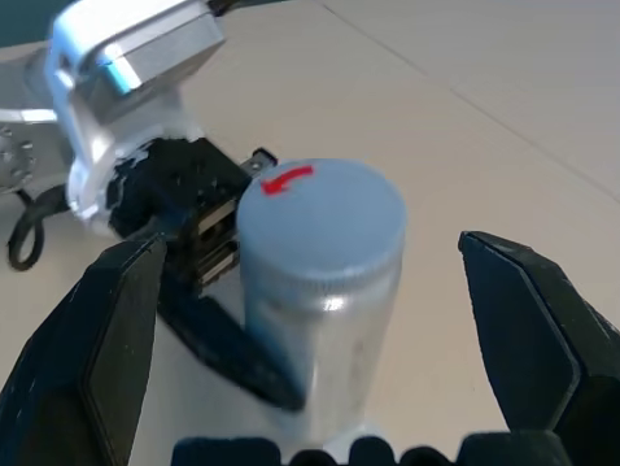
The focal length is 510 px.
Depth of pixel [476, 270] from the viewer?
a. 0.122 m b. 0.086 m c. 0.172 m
a

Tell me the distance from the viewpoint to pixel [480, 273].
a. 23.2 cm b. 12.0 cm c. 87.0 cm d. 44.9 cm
b

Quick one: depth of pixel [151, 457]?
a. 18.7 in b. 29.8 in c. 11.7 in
c

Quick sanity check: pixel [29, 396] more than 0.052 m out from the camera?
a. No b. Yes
b

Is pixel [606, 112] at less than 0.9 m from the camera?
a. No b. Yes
b

